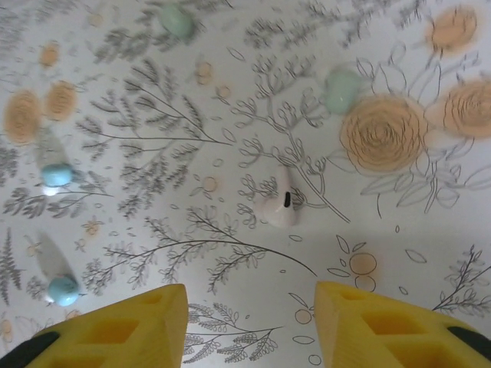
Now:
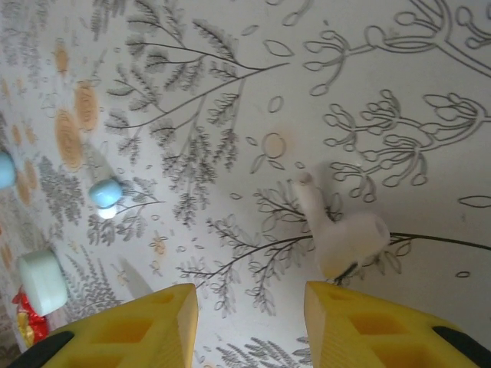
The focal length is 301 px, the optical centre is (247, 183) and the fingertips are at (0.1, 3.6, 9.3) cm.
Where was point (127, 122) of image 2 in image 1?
[101, 130]
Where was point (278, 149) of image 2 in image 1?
[211, 187]
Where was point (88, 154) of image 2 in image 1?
[43, 137]
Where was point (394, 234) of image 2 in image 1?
[258, 247]
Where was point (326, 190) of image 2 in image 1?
[231, 217]
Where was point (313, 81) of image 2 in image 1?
[241, 159]
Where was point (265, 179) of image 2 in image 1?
[197, 201]
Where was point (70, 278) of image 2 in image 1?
out of view
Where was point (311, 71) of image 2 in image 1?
[242, 154]
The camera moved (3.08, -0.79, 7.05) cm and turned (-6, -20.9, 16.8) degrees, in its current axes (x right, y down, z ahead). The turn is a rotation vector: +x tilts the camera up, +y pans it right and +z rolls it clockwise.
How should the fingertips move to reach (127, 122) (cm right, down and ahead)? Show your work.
Same point in image 1: (101, 130)
Lens distortion: small
Corrected for the turn = (101, 130) rotated by (6, 20.9, -16.8) degrees = (206, 130)
Disparity in x = 206 - 127 = 79 px
Pixels from centre = 206 - 247 = -41 px
Depth = (focal length × move right - pixels from centre × move ahead) / disparity = (301 × 3.08 - (-41) × 7.05) / 79 = (927.08 - (-289.05)) / 79 = 1216.13 / 79 = 15.4 cm
Right of the camera = (x - centre x) × depth / focal length = (127 - 247) × 15.4 / 301 = -6.1 cm
Down from the camera = (y - centre y) × depth / focal length = (122 - 183) × 15.4 / 301 = -3.1 cm
Offset = (right, down, depth) - fingertips = (-6.1, -3.1, 15.4) - (0.1, 3.6, 9.3) = (-6.2, -6.7, 6.1) cm
If I closed now, would that point be between the fingertips? no
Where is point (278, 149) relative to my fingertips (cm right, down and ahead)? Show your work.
Same point in image 1: (211, 187)
Lens distortion: small
Corrected for the turn = (211, 187) rotated by (6, 20.9, -16.8) degrees = (319, 149)
Disparity in x = 319 - 278 = 41 px
Pixels from centre = 319 - 247 = 72 px
Depth = (focal length × move right - pixels from centre × move ahead) / disparity = (301 × 3.08 - 72 × 7.05) / 41 = (927.08 - 507.6) / 41 = 419.48 / 41 = 10.2 cm
Right of the camera = (x - centre x) × depth / focal length = (278 - 247) × 10.2 / 301 = 1.1 cm
Down from the camera = (y - centre y) × depth / focal length = (149 - 183) × 10.2 / 301 = -1.2 cm
Offset = (right, down, depth) - fingertips = (1.1, -1.2, 10.2) - (0.1, 3.6, 9.3) = (1.0, -4.8, 0.9) cm
If I closed now, would that point be between the fingertips? no
